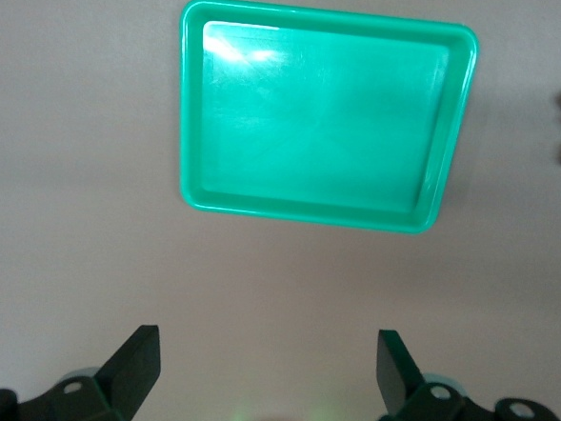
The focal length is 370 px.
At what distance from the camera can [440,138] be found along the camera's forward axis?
450 millimetres

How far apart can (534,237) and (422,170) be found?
196 millimetres

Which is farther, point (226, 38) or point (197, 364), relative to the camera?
point (197, 364)

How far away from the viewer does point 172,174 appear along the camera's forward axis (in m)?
0.51

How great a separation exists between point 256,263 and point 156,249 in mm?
148

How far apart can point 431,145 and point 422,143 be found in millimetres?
12

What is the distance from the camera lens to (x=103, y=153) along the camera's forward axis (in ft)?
1.64

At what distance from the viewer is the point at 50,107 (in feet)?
1.58

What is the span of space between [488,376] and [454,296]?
17.4cm

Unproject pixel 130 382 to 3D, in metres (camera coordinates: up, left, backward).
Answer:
(-0.058, 0.051, -0.125)

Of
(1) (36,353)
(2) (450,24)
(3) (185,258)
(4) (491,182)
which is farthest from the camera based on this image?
(1) (36,353)

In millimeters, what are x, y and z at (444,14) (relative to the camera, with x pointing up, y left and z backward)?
(225, -188, -415)

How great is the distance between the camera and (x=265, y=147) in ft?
1.59

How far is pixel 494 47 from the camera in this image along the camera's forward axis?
1.388 feet

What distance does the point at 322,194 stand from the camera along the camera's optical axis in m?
0.50

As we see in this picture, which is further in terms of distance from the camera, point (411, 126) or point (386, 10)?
point (411, 126)

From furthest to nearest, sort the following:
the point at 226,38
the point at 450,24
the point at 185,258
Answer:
the point at 185,258
the point at 226,38
the point at 450,24

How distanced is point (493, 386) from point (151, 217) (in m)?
0.61

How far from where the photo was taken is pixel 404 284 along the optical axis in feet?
1.78

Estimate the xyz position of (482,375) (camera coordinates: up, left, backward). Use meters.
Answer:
(-0.274, -0.335, -0.596)

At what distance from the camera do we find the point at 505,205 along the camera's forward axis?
49.1cm

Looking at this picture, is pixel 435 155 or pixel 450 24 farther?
pixel 435 155

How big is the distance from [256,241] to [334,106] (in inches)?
8.48
